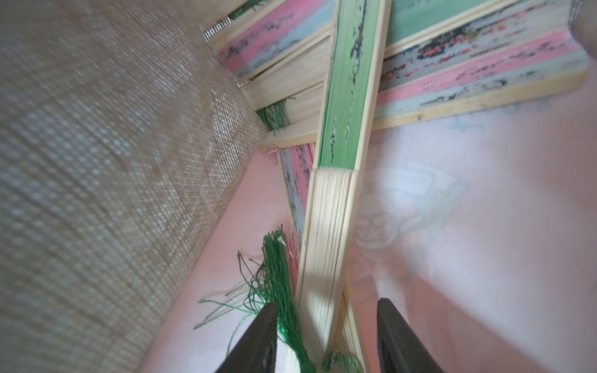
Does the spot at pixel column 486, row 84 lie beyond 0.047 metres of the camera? Yes
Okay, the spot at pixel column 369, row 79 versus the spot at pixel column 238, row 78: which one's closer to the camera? The spot at pixel column 369, row 79.
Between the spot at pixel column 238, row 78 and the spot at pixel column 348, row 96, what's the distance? Somewhere around 0.094 metres.
